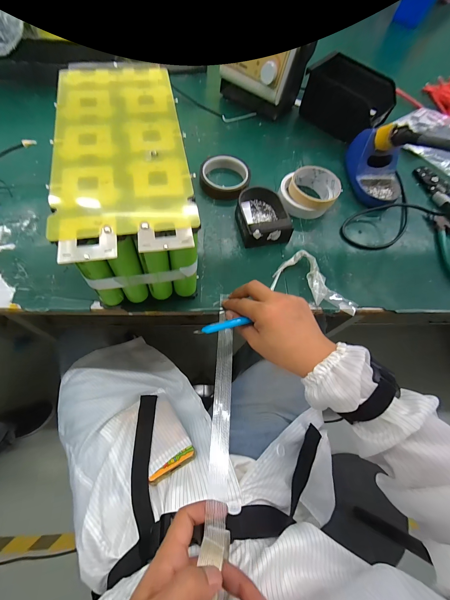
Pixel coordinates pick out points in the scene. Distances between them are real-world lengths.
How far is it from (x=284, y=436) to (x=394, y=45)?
111.6cm

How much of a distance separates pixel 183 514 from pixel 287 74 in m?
0.70

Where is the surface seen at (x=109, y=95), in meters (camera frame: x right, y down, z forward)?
(-0.144, -0.250, 0.320)

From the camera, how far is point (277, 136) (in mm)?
561

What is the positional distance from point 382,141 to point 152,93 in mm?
379

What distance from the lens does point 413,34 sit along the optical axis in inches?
31.39

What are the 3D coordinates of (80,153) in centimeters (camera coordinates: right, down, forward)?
(-15.6, -15.4, 26.7)

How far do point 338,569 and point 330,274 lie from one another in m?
0.38

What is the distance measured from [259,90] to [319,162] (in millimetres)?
182

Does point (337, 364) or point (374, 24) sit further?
point (374, 24)

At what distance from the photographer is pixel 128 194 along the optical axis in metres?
0.25

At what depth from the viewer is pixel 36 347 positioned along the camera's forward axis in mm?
986

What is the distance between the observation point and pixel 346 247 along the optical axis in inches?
17.21

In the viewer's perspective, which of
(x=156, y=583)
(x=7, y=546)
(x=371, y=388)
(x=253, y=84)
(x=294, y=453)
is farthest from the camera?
(x=7, y=546)

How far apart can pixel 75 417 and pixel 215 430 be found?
0.32 m

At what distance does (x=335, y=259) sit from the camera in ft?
1.39

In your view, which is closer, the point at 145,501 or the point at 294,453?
the point at 145,501

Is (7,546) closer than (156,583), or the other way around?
(156,583)

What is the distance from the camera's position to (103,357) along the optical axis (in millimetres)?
507

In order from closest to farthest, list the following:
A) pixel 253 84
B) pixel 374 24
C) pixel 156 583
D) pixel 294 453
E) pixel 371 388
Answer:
1. pixel 156 583
2. pixel 371 388
3. pixel 294 453
4. pixel 253 84
5. pixel 374 24

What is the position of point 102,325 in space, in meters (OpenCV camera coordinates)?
(-0.501, 0.111, 0.958)

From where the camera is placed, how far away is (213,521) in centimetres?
20.9

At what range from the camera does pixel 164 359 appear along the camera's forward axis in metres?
0.52
